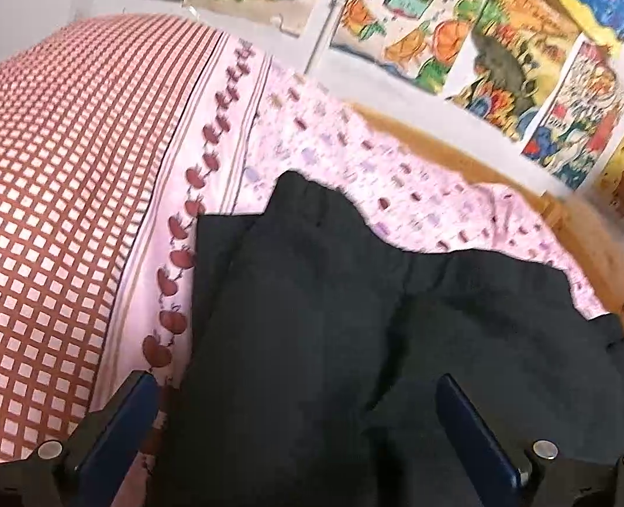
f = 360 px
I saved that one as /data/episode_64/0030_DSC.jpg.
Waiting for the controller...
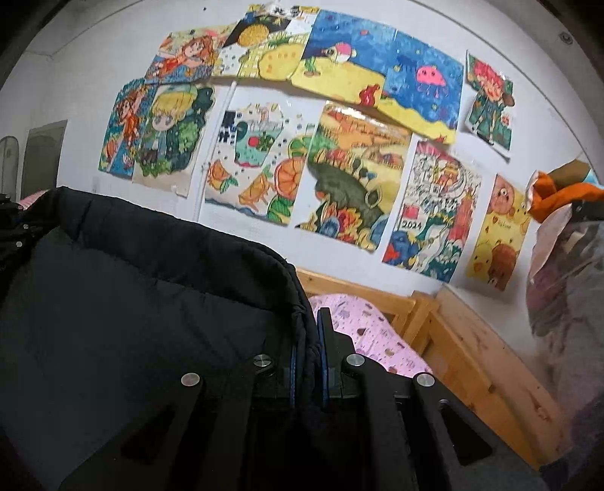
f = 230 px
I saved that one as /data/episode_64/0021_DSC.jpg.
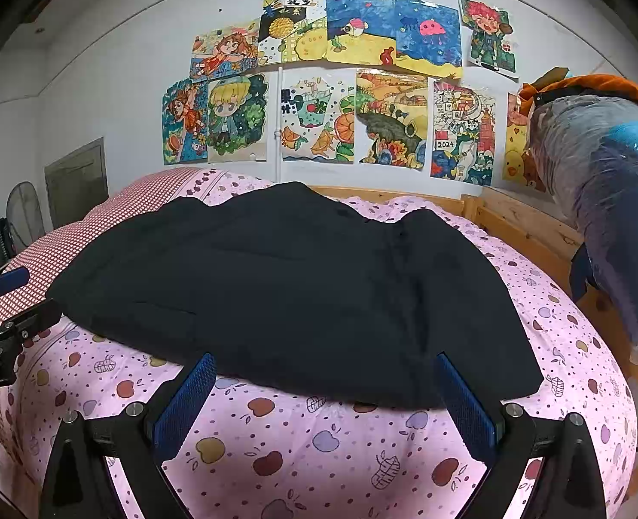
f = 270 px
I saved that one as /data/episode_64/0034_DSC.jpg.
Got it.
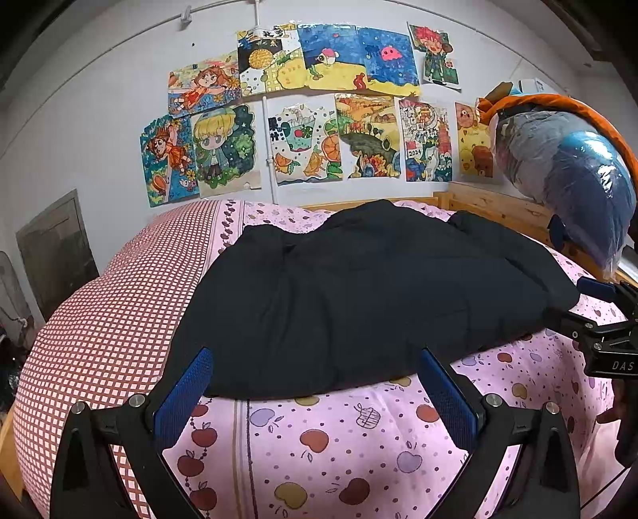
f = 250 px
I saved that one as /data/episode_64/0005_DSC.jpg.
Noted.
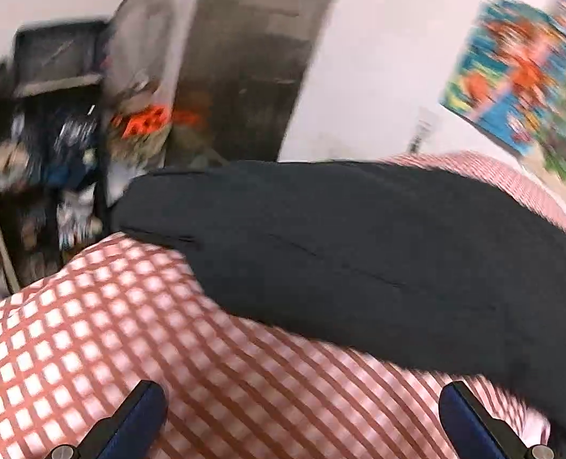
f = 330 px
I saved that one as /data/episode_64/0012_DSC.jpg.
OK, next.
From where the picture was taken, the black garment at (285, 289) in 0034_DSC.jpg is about 18.1 centimetres away.
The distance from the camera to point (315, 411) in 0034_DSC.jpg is 16.4 centimetres.
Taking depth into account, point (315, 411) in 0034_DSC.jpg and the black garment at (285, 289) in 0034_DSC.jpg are 9.0 centimetres apart.
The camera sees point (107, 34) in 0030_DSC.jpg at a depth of 27.3 centimetres.
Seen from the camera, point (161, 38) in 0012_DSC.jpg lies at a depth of 148.2 centimetres.
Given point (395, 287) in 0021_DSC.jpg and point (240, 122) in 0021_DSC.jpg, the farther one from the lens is point (395, 287) in 0021_DSC.jpg.
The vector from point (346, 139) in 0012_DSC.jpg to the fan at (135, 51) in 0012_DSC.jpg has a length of 124.0 centimetres.
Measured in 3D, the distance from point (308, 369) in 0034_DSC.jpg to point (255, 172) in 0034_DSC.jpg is 92.8 centimetres.
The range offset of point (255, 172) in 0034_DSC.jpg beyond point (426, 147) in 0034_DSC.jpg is 13.0 centimetres.
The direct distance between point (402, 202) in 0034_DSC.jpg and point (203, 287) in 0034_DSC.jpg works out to 63.9 centimetres.
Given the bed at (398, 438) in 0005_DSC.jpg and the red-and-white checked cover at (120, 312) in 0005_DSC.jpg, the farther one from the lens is the red-and-white checked cover.
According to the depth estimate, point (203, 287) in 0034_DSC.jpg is 17.8 centimetres from the camera.
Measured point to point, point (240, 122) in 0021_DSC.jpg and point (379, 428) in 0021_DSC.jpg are 68.2 centimetres apart.
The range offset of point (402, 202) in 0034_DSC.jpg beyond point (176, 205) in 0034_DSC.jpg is 31.7 centimetres.
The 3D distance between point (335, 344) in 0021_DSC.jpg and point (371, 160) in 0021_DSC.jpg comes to 57.7 centimetres.
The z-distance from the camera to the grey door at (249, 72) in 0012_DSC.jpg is 122.1 centimetres.
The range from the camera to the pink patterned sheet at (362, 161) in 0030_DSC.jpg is 47.3 centimetres.
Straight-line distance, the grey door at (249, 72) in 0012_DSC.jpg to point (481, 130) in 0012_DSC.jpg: 90.2 centimetres.
